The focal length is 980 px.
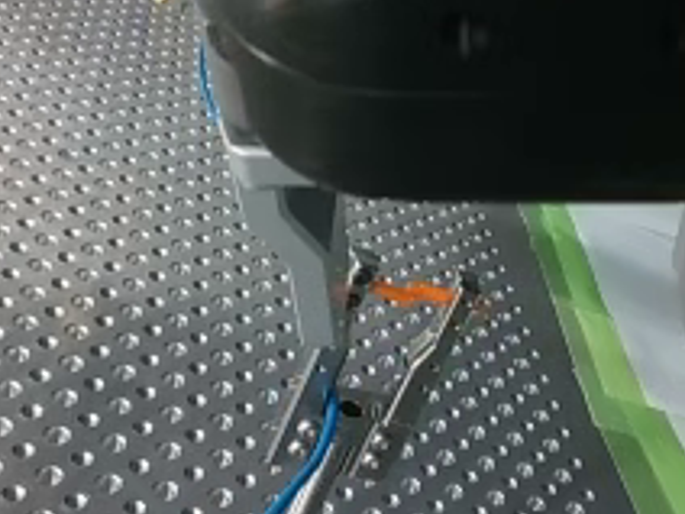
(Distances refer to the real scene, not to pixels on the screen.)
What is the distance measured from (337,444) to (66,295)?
0.226 m

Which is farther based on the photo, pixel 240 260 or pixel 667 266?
pixel 667 266

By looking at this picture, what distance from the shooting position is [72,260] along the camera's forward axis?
461 millimetres

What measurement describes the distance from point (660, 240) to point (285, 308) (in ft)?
1.172

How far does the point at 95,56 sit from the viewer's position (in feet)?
2.091

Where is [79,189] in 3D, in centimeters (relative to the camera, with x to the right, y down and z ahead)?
(-13.1, -3.4, 51.1)

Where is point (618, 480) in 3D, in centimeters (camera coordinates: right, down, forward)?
(13.1, 10.6, 45.6)

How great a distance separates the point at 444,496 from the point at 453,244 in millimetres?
215

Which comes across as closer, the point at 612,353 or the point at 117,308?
the point at 117,308

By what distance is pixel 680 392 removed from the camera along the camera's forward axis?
0.543m

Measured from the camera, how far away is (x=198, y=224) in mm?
517

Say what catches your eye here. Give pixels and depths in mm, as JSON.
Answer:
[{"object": "clip", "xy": [415, 295], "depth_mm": 221}]

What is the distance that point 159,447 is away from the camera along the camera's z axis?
1.259 ft

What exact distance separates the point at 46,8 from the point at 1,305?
311mm

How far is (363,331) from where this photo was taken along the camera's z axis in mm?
486

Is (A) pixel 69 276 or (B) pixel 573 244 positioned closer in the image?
(A) pixel 69 276

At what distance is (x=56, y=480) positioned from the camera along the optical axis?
35.8 cm

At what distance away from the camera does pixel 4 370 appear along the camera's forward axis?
1.277 feet
